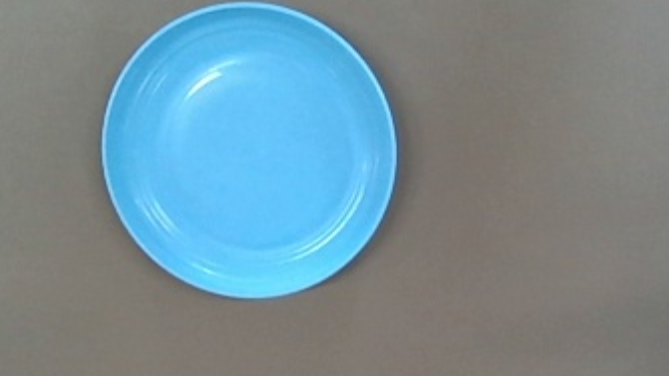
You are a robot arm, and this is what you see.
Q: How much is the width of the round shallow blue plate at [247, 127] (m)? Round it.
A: Probably around 0.20 m.
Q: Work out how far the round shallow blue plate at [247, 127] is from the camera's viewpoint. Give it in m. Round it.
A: Somewhere near 0.54 m.
